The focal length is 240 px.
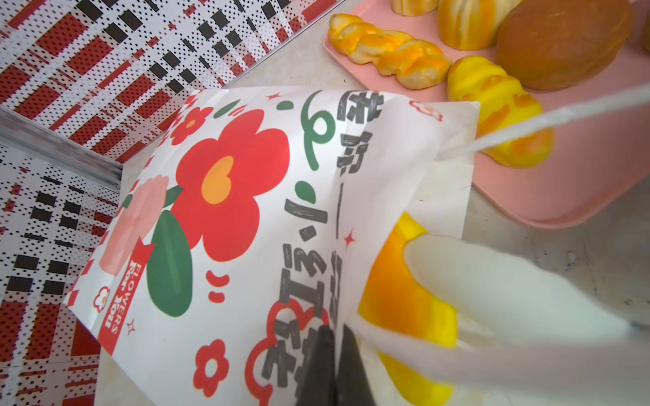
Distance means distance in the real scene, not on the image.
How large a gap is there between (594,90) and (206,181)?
323 mm

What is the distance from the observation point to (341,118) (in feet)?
0.467

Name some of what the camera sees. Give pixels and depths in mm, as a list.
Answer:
- pink tray (582, 175): 182 mm
- white paper bag (226, 211): 145 mm

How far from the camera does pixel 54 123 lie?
0.438 m

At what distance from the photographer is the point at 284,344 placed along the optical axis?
0.353 feet

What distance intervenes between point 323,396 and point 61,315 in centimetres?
49.3

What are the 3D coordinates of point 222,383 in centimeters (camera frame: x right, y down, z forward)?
(-4.6, 7.7, 11.2)

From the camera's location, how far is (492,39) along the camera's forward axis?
250 mm

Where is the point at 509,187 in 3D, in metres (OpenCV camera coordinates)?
(0.156, -0.013, 0.199)

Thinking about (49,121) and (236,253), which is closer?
(236,253)

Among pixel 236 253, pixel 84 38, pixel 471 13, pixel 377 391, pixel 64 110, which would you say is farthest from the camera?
pixel 64 110

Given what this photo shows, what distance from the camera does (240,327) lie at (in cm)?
11.8

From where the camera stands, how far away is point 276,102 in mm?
171

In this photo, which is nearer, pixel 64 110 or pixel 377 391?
pixel 377 391

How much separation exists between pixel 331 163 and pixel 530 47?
21.3 cm

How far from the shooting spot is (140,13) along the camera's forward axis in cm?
38.2

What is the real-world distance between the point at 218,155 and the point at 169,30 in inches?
15.16

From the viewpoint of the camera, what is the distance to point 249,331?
116 millimetres
